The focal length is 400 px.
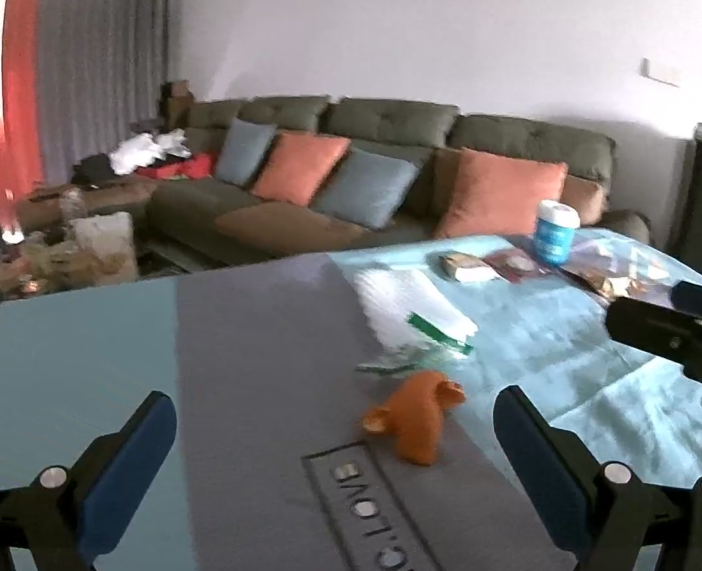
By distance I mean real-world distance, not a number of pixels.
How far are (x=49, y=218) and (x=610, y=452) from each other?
230.4 centimetres

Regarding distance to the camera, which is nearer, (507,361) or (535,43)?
(507,361)

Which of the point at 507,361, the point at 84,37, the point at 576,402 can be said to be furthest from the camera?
the point at 84,37

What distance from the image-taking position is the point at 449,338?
28.7cm

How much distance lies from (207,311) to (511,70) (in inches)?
70.78

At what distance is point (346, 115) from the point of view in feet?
6.311

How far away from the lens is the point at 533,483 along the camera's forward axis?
0.079 m

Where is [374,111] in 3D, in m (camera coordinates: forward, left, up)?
(1.825, -0.122, 0.868)

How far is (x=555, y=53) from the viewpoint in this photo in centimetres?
136.4

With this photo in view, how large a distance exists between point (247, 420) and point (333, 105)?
82.06 inches

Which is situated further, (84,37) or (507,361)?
(84,37)

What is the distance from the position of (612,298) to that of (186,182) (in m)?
2.267

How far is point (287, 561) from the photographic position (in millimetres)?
148

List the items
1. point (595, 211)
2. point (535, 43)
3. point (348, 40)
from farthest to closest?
point (348, 40) > point (535, 43) > point (595, 211)

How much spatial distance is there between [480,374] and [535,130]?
146.8 centimetres

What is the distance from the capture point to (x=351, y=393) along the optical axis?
0.260 metres

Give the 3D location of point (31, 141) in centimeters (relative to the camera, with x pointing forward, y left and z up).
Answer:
(239.1, 275.7, 124.3)

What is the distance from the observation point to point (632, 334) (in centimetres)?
13.4

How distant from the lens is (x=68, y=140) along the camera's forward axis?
105.01 inches

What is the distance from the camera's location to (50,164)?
261.3 centimetres

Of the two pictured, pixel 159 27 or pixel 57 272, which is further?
pixel 159 27

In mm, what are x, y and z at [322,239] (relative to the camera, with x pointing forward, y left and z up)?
(1421, 103, 165)

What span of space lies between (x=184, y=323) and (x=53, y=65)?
365.5 cm
